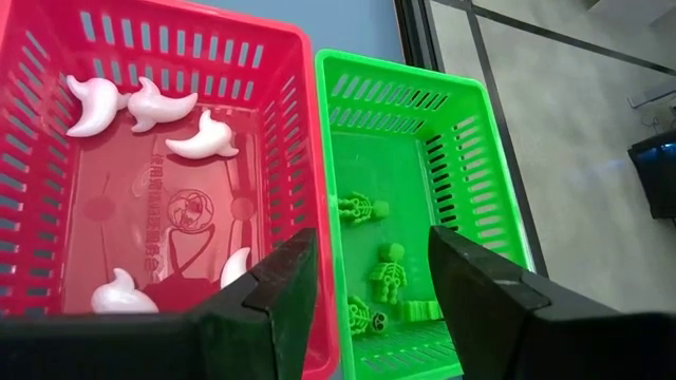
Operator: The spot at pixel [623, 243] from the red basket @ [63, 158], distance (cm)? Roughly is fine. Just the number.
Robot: 201
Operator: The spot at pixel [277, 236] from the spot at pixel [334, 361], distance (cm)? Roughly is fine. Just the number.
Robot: 7
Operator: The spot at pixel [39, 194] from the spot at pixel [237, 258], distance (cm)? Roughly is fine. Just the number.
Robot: 8
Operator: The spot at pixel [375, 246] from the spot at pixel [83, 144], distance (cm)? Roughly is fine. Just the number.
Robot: 16
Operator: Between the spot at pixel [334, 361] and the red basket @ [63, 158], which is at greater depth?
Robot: red basket @ [63, 158]
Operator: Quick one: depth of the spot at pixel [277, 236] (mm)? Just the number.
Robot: 169
